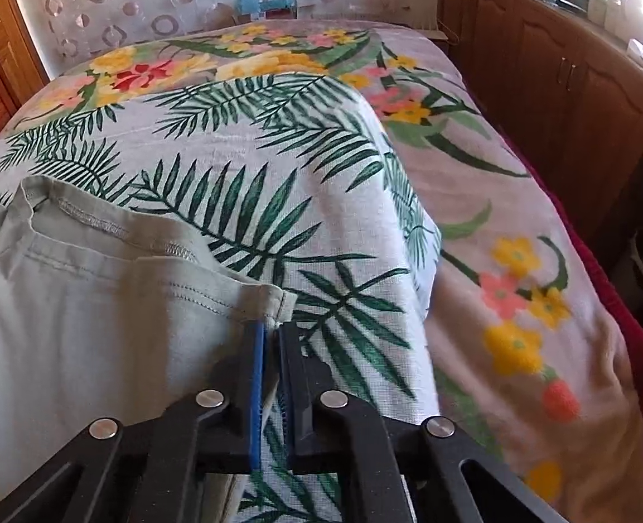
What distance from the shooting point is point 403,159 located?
580 mm

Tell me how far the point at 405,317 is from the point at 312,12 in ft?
6.179

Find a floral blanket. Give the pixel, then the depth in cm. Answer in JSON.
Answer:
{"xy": [522, 266], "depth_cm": 44.2}

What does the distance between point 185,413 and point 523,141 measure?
4.856 ft

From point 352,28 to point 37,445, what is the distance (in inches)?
50.10

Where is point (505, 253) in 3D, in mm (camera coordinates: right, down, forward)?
(264, -9, 455)

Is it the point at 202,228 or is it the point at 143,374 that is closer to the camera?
the point at 143,374

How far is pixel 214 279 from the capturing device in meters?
0.133

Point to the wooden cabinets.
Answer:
[578, 76]

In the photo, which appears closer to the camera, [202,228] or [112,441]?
[112,441]

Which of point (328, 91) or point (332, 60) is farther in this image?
point (332, 60)

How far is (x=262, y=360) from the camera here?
100 millimetres

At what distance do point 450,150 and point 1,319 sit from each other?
652 millimetres

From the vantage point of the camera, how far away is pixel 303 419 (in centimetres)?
7.8

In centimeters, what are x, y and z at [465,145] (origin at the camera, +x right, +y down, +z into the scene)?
(27.1, -20.6, 59.0)

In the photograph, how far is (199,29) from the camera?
1.501 metres

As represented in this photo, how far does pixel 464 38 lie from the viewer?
135.2 centimetres

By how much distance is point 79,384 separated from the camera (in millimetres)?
113

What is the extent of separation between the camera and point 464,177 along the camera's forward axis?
546 mm
